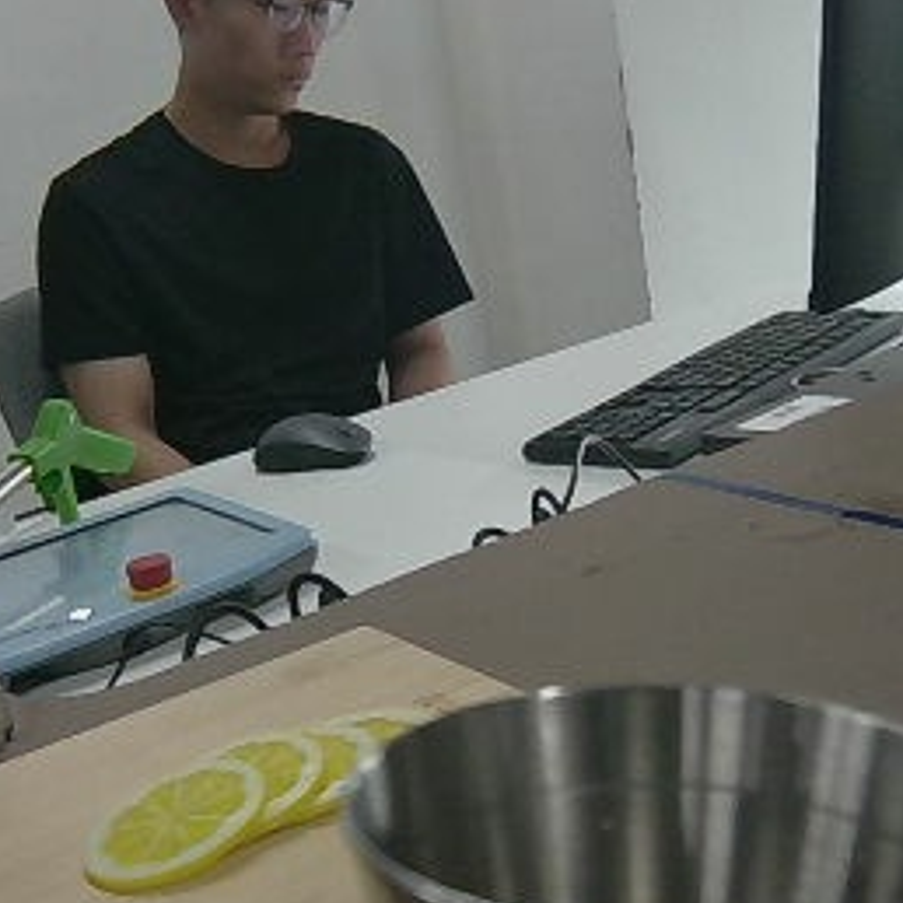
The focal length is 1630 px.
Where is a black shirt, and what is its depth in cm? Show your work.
Position in the image: (264, 285)
Endpoints: (44, 331), (427, 207)
Apparent size = sqrt((427 - 44)^2 + (331 - 207)^2) = 403 px
True size ≈ 48.5 cm
Depth = focal length * true size / apparent size = 1630 * 48.5 / 403 = 196.2 cm
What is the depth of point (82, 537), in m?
1.18
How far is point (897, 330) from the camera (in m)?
1.52
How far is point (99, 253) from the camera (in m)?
1.77
